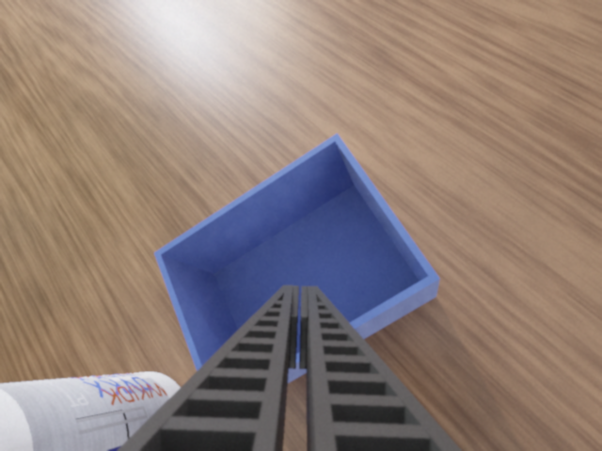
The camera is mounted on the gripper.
How far away from the fingertips is point (87, 180)?
Answer:
23.3cm
Is point (467, 237) leftwards compared to the claw?
Answer:
No
Estimate the camera's range to the bin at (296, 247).
Answer:
22.7cm
For the tool to point directly at point (311, 84), does it move up or down in the camera picture?
Answer:
Up
I need the approach-axis distance from the fingertips to point (467, 237).
Answer:
5.8cm
Is the gripper going to be short of point (311, 84) even after moving 21cm in the direction it points?
Answer:
No
